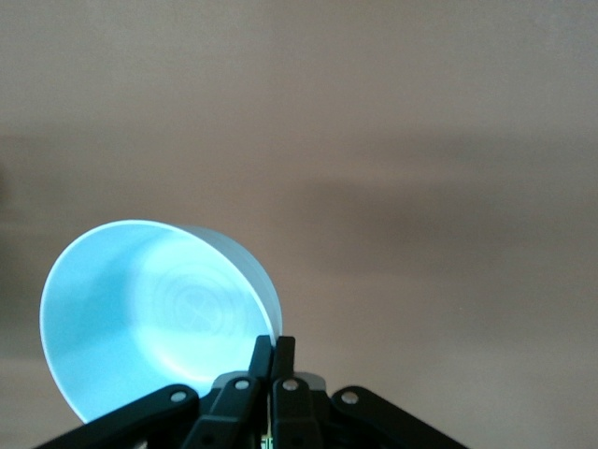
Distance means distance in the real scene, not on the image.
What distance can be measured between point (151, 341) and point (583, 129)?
49.4 centimetres

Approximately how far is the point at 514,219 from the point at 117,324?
46.2cm

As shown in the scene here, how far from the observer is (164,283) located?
0.643 feet

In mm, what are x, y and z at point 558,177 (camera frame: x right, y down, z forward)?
(313, -59, 437)

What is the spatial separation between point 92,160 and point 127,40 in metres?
0.152

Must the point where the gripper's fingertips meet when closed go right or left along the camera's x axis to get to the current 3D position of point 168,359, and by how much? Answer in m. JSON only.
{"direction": "left", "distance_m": 0.063}

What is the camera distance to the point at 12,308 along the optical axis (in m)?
0.547

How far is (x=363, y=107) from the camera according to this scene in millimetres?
414

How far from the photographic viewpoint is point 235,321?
0.650 feet

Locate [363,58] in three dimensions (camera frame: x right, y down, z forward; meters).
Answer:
(0.067, -0.183, 0.394)

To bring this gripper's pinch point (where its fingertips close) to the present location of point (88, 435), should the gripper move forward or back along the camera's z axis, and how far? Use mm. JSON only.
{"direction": "back", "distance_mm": 71}

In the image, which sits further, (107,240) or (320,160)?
(320,160)

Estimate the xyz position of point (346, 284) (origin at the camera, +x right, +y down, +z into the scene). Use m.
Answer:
(0.063, 0.083, 0.509)

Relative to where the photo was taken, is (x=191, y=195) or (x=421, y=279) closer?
(x=191, y=195)

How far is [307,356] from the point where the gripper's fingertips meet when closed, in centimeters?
42.4

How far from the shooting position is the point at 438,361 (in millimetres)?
555

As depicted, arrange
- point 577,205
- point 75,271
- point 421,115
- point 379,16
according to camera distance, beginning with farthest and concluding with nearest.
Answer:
point 577,205
point 421,115
point 379,16
point 75,271

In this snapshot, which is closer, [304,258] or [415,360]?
[304,258]

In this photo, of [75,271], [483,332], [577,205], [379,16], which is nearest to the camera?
[75,271]

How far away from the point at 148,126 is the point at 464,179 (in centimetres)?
39.0

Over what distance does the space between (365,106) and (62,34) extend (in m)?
0.347

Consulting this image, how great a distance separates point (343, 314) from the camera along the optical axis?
1.734 feet

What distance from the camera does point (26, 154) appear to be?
0.452 metres

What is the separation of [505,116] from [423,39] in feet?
0.425

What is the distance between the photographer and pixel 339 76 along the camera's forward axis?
0.402 metres

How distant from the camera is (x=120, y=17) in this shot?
387 millimetres

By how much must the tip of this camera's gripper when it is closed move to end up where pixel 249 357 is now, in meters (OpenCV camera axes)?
(-0.018, 0.013, 0.034)
